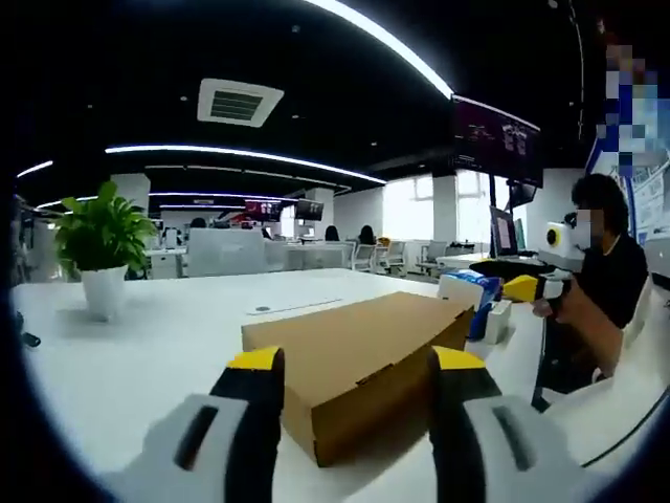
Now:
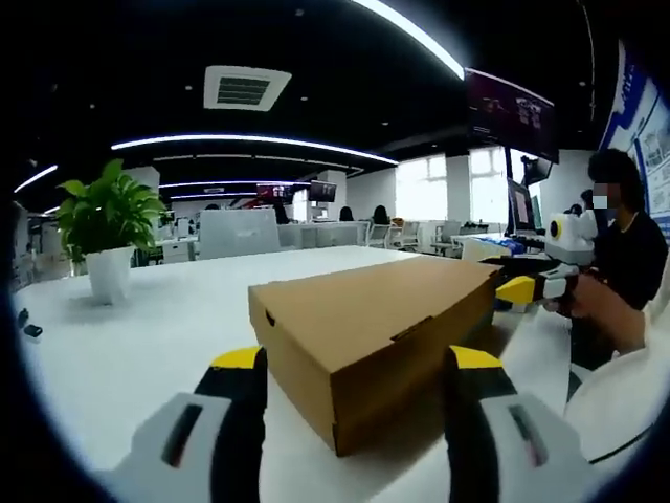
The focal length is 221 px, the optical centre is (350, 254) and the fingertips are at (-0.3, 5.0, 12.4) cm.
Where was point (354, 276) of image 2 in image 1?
[337, 313]
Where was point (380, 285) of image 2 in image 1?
[361, 323]
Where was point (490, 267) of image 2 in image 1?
[459, 307]
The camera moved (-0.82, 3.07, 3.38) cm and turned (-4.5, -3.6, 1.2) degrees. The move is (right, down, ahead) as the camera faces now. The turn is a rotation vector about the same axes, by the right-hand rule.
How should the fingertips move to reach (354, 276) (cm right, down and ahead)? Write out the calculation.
Same point in image 1: (337, 313)
Lens distortion: too large to triangulate
Depth ~ 23.3 cm
Right of the camera = (x - centre x) * depth / focal length = (354 - 350) * 23.3 / 221 = 0.4 cm
Down from the camera = (y - centre y) * depth / focal length = (276 - 254) * 23.3 / 221 = 2.3 cm
Offset = (right, down, depth) - fingertips = (0.4, 2.3, 23.3) - (-0.3, 5.0, 12.4) = (0.7, -2.7, 10.9) cm
Between the fingers? no
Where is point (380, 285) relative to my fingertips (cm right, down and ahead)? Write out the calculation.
Same point in image 1: (361, 323)
Lens distortion: too large to triangulate
Depth ~ 20.5 cm
Right of the camera = (x - centre x) * depth / focal length = (380 - 350) * 20.5 / 221 = 2.8 cm
Down from the camera = (y - centre y) * depth / focal length = (285 - 254) * 20.5 / 221 = 2.9 cm
Offset = (right, down, depth) - fingertips = (2.8, 2.9, 20.5) - (-0.3, 5.0, 12.4) = (3.1, -2.1, 8.1) cm
Between the fingers? no
